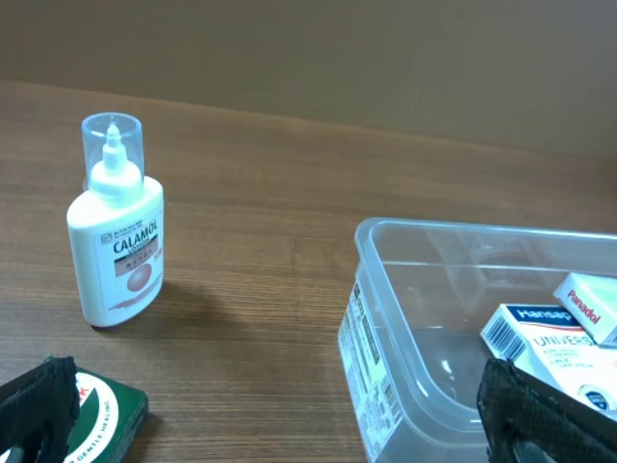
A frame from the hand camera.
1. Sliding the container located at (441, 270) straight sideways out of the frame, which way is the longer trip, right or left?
Left.
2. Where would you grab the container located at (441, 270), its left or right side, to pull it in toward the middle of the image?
Left.
